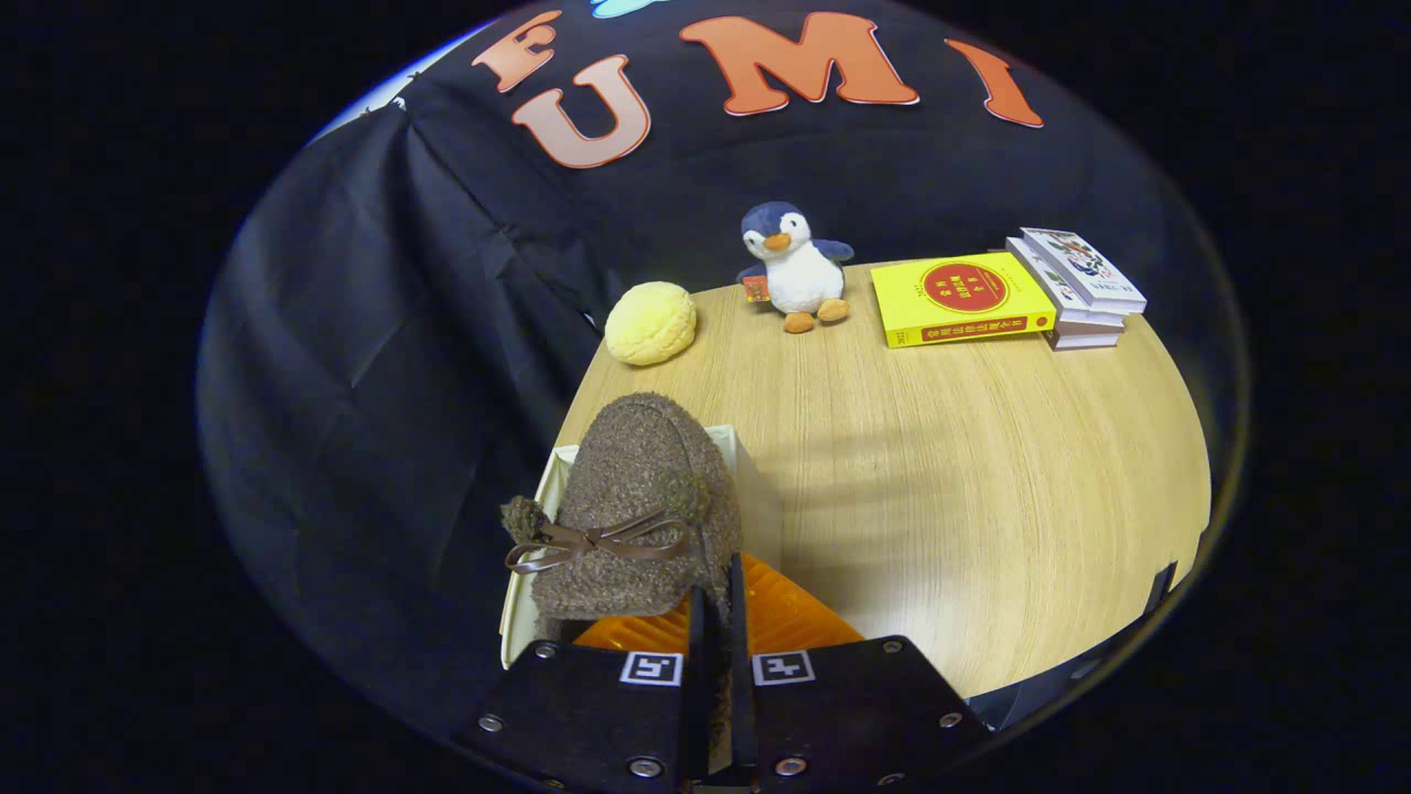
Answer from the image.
**To reach the yellow book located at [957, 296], which vertical direction in the picture must the storage box located at [756, 525] travel?**
up

**In camera depth, does carrying the storage box located at [756, 525] to the yellow bun-shaped toy take it farther from the lens or closer to the lens?**
farther

**With the gripper camera fixed, should the yellow book be shifted right or left to centre it horizontally?**
left

**With the yellow book as reference, answer right or left: where is the yellow bun-shaped toy in the image?**
left

